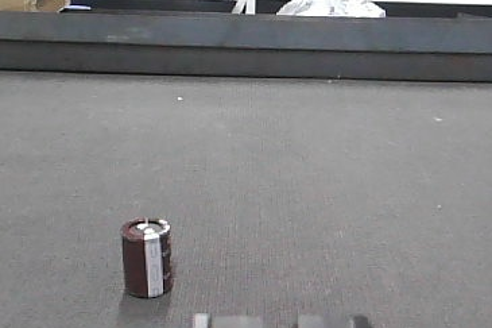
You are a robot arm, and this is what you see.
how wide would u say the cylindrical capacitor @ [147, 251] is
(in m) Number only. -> 0.029
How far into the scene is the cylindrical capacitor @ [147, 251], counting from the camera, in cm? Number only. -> 41.0
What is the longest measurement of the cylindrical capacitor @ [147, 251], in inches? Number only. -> 2.0
